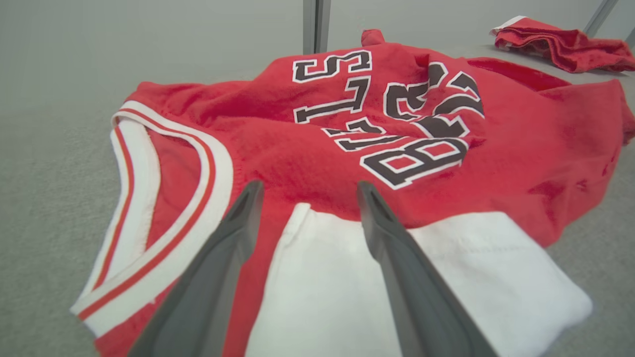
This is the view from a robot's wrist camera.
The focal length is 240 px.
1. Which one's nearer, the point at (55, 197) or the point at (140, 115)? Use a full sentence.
Comparing the point at (55, 197) with the point at (140, 115), the nearer to the camera is the point at (55, 197).
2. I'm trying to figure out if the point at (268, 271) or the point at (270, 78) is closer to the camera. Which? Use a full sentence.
Of the point at (270, 78) and the point at (268, 271), the one nearer the lens is the point at (268, 271).
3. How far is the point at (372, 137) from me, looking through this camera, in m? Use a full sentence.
The camera is separated from the point at (372, 137) by 0.154 meters.
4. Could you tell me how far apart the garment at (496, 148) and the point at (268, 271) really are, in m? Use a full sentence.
The estimated distance from the point at (268, 271) to the garment at (496, 148) is 0.167 meters.
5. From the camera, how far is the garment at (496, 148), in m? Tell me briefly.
The garment at (496, 148) sits 0.165 meters from the camera.
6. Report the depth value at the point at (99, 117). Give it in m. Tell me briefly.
The depth of the point at (99, 117) is 0.212 meters.
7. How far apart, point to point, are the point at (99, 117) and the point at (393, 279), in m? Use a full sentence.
The real-world distance between the point at (99, 117) and the point at (393, 279) is approximately 0.274 meters.
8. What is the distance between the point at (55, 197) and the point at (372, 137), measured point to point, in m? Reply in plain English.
Straight-line distance, the point at (55, 197) to the point at (372, 137): 0.202 meters.
